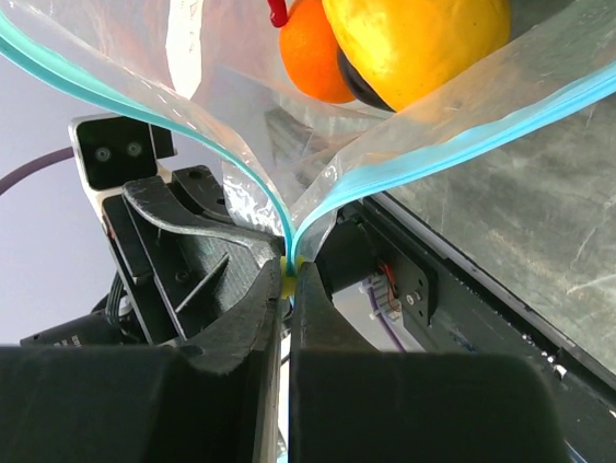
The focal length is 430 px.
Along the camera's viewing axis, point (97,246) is 0.633 m out.
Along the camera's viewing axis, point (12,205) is 0.558 m out.
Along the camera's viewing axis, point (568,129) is 0.194 m out.
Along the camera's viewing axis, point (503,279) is 0.283 m out.
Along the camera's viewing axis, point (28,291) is 0.621 m out.
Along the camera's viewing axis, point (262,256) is 0.160 m out.
